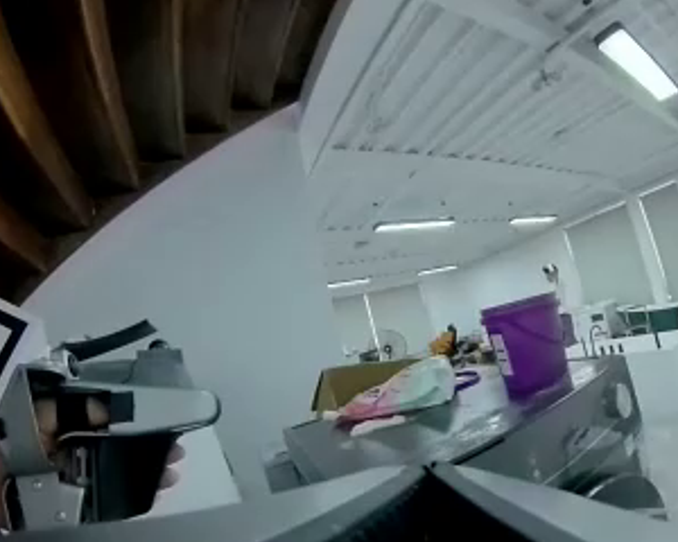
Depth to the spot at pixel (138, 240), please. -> 1.66m
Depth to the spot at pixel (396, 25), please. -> 1.40m
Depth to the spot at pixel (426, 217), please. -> 4.17m
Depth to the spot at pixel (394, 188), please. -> 3.62m
